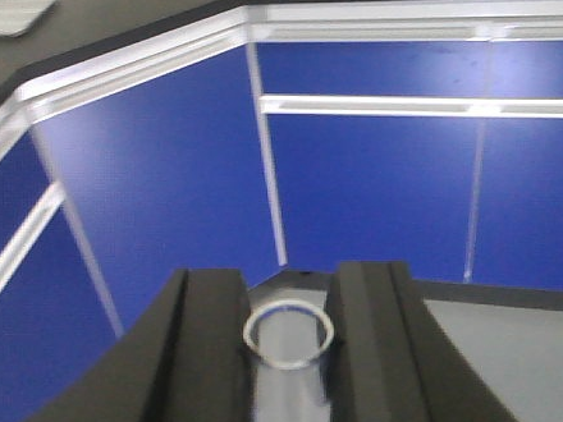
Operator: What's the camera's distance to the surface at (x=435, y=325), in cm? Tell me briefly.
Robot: The camera is 9.8 cm from the surface at (x=435, y=325).
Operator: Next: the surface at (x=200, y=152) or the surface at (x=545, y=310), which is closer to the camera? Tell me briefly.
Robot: The surface at (x=200, y=152) is nearer the lens.
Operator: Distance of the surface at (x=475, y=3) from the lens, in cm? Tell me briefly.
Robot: The camera is 92.2 cm from the surface at (x=475, y=3).
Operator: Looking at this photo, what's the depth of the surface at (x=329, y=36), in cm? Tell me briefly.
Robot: It's about 101.1 cm away.
